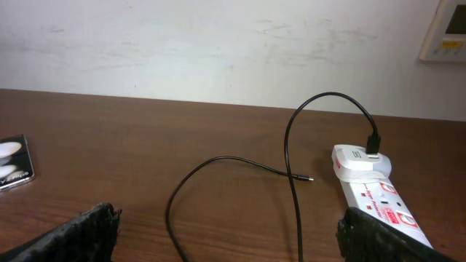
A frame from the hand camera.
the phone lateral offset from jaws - 33.8 centimetres left.
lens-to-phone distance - 36.8 centimetres.
